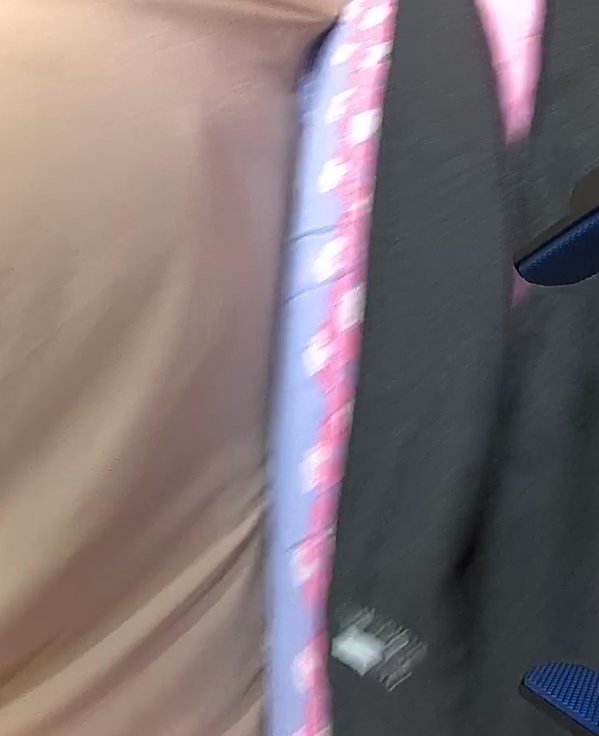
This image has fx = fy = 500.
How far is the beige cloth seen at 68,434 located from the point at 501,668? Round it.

About 14 inches.

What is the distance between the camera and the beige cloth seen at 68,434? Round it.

About 15 inches.

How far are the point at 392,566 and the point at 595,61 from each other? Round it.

About 13 inches.

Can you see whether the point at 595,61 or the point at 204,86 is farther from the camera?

The point at 204,86.

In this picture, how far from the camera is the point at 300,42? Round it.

About 23 inches.

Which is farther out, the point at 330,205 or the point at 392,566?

The point at 330,205.

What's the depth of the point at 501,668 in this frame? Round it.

About 7 inches.

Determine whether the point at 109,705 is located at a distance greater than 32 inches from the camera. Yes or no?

No.

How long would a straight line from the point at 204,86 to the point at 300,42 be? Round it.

About 8 inches.

